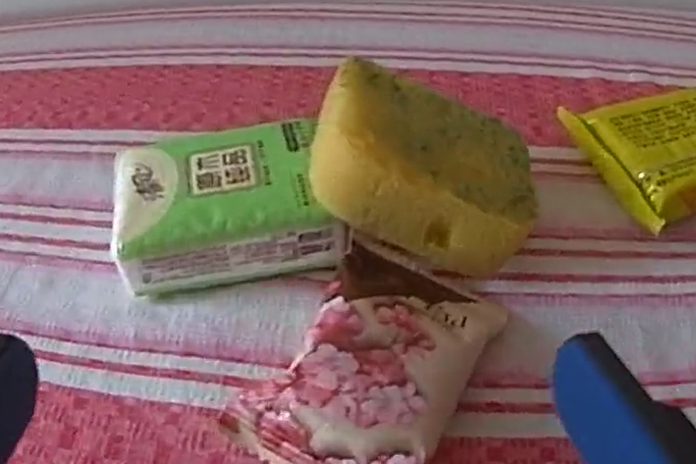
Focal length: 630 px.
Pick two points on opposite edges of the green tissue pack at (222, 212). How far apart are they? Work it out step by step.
Actual span ≈ 5.0 cm
Endpoints: (208, 132), (235, 284)
Span in the image = √((235 − 208)² + (284 − 132)²) = 154 px
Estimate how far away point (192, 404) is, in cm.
15.8
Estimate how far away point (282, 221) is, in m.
0.178
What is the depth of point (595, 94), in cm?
25.7
